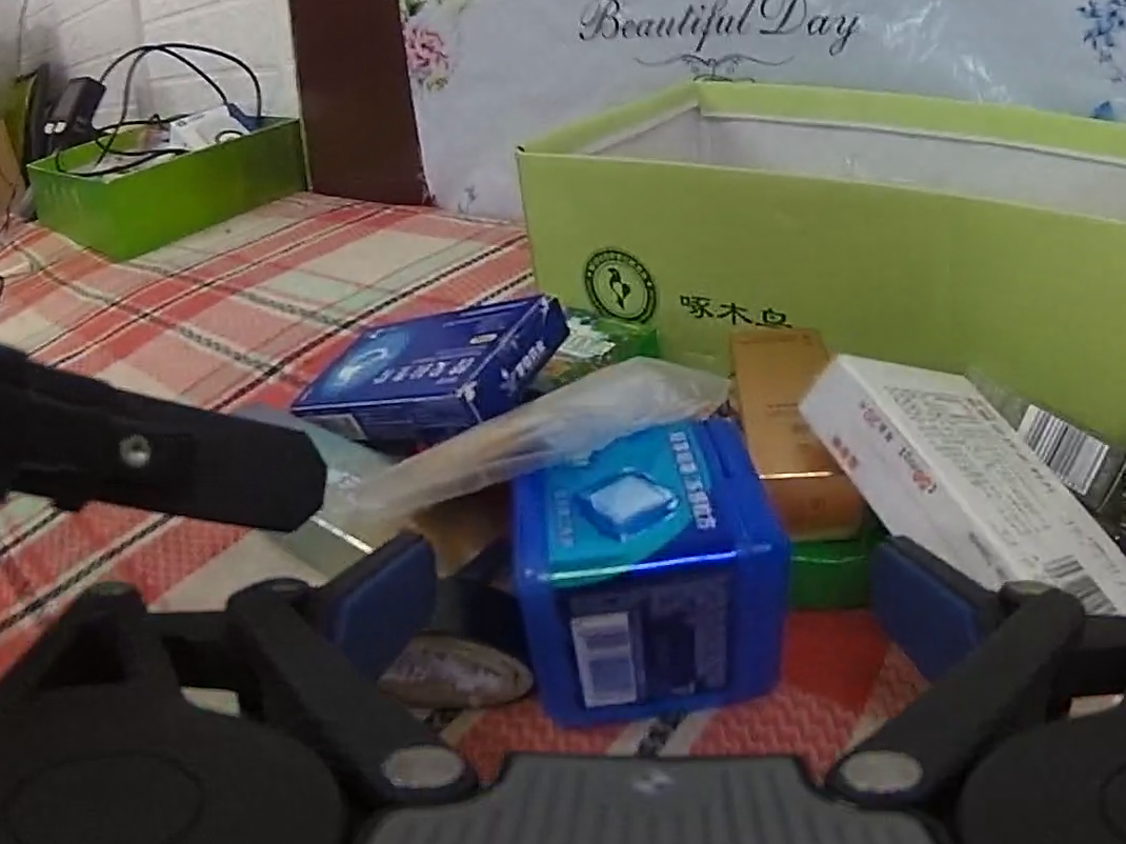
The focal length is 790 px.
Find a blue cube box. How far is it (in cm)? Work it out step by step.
Position in the image: (648, 566)
Opposite edges: (517, 604), (788, 542)
Size in the image = sqrt((788 - 517)^2 + (604 - 542)^2) = 278 px
Physical size ≈ 5.6 cm
Depth = focal length * physical size / size in the image = 790 * 5.6 / 278 = 15.9 cm
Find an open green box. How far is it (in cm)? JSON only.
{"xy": [912, 259], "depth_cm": 24.3}
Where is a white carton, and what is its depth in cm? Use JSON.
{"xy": [964, 481], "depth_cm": 17.1}
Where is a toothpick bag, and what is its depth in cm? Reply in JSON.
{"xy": [542, 433], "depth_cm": 17.8}
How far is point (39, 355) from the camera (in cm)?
38.0
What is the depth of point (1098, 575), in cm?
16.4
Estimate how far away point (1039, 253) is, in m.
0.22
